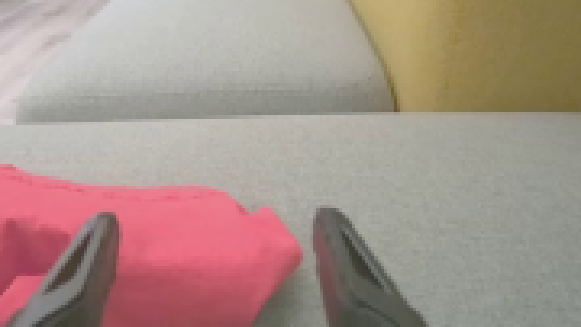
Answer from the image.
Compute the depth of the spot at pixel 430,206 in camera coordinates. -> 35.5 centimetres
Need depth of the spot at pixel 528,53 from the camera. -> 58.8 centimetres
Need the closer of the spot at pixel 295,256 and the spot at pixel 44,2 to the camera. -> The spot at pixel 295,256
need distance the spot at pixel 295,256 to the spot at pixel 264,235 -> 2.0 centimetres
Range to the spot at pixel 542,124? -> 49.2 centimetres
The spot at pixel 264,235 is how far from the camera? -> 25.9 centimetres
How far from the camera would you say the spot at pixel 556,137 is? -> 46.2 centimetres
